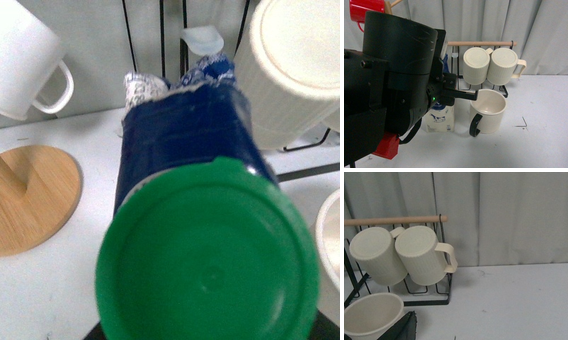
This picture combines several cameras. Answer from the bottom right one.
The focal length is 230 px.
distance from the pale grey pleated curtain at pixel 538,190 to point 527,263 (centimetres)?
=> 20.6
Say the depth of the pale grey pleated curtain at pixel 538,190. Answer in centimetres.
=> 48.3
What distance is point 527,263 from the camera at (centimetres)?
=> 60.8
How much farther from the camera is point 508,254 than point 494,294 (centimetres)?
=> 7.8
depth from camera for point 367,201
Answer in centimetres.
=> 51.3
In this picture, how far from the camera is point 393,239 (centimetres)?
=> 43.4
